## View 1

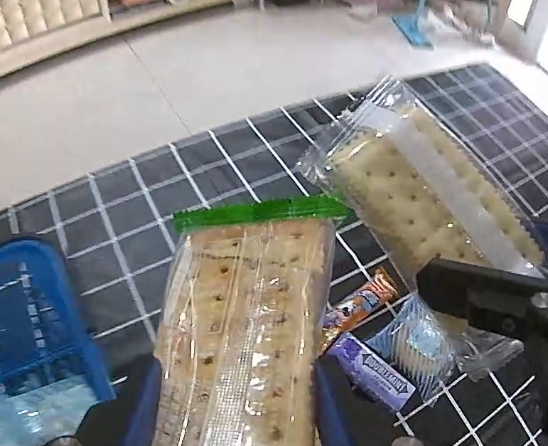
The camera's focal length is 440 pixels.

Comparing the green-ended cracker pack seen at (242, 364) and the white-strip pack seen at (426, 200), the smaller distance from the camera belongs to the green-ended cracker pack.
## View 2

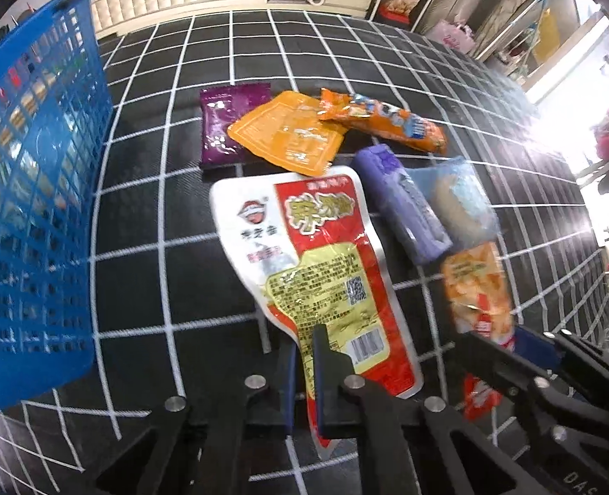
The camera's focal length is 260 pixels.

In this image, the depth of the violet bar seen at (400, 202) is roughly 0.14 meters.
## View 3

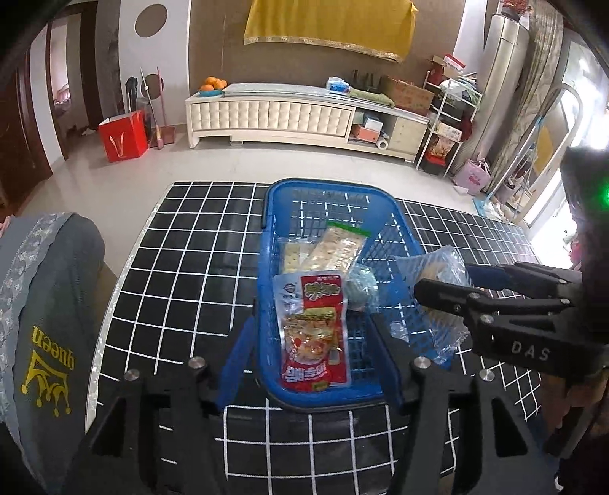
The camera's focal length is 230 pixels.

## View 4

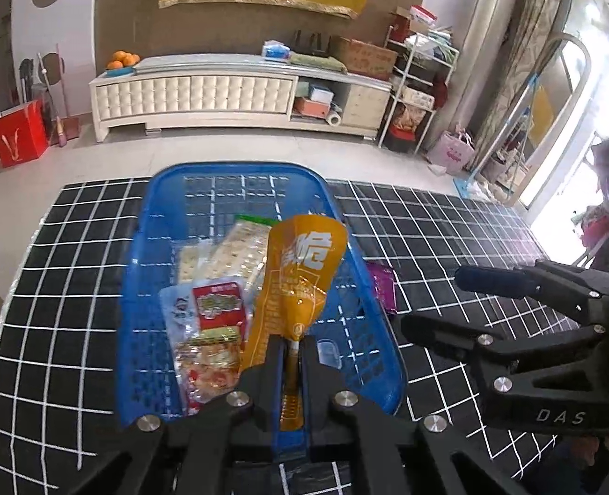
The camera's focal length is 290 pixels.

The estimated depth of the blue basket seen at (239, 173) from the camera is 0.29 meters.
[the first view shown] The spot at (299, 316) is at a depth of 0.12 meters.
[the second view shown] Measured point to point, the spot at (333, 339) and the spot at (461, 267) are 0.07 meters apart.
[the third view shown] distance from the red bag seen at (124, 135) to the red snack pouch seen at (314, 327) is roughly 1.91 meters
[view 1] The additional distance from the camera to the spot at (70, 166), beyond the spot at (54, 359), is 0.74 meters.
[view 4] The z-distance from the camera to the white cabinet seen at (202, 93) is 1.32 meters.
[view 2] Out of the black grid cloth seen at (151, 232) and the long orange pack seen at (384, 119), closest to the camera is the black grid cloth.
